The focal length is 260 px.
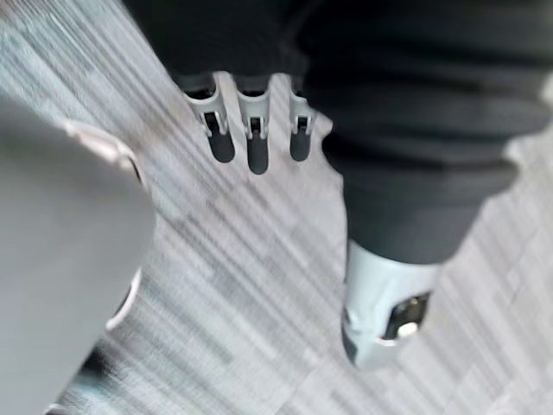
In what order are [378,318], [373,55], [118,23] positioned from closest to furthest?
1. [373,55]
2. [378,318]
3. [118,23]

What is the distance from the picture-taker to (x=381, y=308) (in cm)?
7.2

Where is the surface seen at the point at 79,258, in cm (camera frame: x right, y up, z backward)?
(-12.8, -2.7, -16.3)

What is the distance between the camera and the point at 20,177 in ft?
0.421

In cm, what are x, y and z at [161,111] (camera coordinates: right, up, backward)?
(-23.5, 19.9, -50.0)

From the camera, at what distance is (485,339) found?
77.9 centimetres

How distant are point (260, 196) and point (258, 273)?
0.165 meters

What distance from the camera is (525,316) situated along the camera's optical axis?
850 mm

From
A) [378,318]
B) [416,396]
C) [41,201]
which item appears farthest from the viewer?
[416,396]

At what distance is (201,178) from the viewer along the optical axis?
523 millimetres

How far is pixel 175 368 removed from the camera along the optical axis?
1.623ft

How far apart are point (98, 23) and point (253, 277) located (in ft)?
1.832

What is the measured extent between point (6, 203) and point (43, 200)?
0.017 meters

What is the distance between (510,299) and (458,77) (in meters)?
1.079

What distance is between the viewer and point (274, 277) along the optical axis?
1.858 ft

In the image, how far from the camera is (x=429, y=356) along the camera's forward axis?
0.703 m

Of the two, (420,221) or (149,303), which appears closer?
(420,221)

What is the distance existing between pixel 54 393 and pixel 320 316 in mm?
496

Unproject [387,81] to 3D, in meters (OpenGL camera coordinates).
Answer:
(0.020, 0.026, -0.051)

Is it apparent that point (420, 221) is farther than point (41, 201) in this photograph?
No

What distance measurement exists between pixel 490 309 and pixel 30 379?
1024mm

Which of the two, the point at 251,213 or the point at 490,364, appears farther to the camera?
the point at 490,364

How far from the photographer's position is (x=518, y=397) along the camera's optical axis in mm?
817
